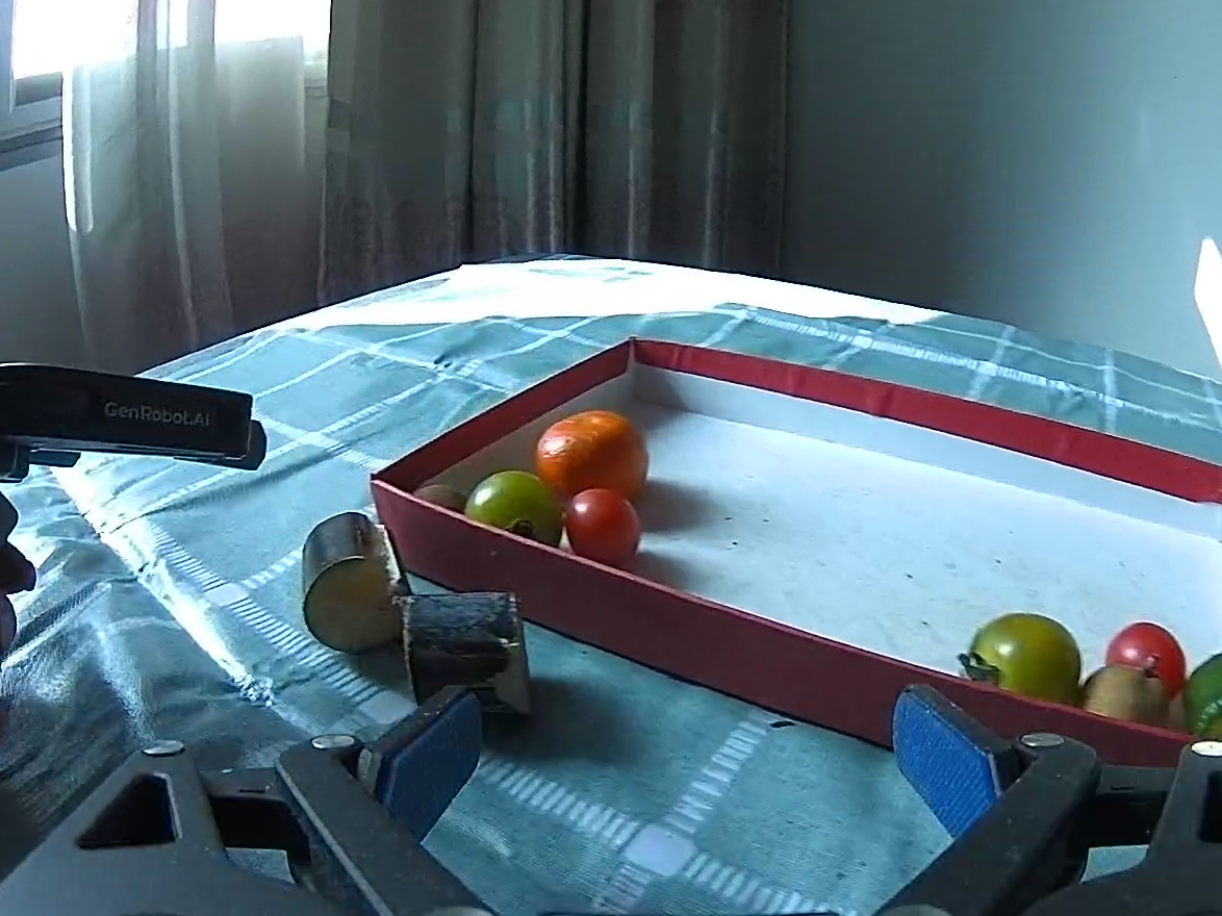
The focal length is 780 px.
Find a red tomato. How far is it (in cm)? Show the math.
Position in the image: (601, 524)
Opposite edges: (564, 514), (639, 537)
Span in the image = √((639 - 564)² + (537 - 514)²) = 78 px
Physical span ≈ 2.6 cm
Distance from the camera = focal length × physical span / span in the image = 780 × 2.6 / 78 = 26.0 cm
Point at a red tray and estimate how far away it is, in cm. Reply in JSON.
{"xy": [800, 650], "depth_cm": 19.2}
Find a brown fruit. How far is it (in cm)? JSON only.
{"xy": [1126, 691], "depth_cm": 18.2}
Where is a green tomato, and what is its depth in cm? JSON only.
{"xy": [1026, 653], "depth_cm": 19.1}
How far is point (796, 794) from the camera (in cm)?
18.4
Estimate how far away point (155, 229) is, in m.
0.706
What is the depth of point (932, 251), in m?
1.186
